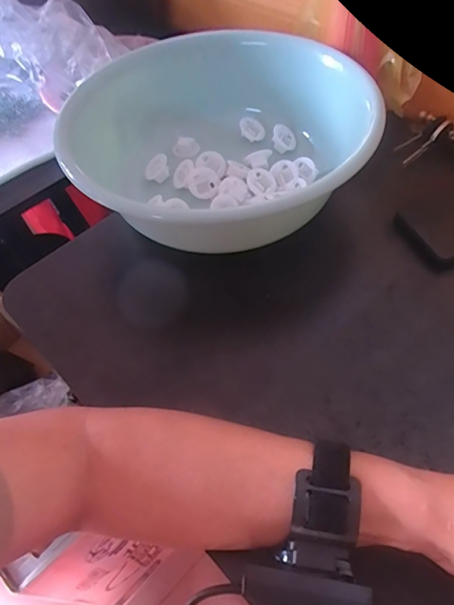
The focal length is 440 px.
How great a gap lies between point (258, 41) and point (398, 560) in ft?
1.519

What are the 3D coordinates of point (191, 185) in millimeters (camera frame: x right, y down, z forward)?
(-38, -126, 477)

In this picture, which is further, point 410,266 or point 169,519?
point 410,266

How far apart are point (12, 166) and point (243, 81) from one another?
28.7cm

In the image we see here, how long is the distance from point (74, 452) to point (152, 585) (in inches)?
31.84

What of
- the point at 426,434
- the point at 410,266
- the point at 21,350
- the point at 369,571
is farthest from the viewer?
the point at 21,350

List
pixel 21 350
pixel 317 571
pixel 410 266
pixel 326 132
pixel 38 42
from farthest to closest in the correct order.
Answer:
pixel 21 350 → pixel 38 42 → pixel 326 132 → pixel 410 266 → pixel 317 571

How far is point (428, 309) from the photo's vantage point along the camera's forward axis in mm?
368

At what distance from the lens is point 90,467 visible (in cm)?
25.7

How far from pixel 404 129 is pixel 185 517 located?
492 millimetres

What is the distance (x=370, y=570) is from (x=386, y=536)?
40 millimetres

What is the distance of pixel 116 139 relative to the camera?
499 millimetres

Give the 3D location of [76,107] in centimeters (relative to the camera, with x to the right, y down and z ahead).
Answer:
(-15.1, -19.6, 44.5)

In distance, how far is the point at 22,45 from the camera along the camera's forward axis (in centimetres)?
54.2

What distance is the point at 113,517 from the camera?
26.1 cm

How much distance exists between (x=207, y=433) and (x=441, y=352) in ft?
0.649

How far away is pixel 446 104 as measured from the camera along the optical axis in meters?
0.516

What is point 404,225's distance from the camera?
1.435ft

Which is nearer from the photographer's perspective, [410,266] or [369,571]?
[369,571]

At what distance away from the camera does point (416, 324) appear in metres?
0.358

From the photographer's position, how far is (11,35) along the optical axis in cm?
53.2

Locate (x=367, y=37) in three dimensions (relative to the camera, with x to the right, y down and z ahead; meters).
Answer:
(0.147, -0.278, 0.464)
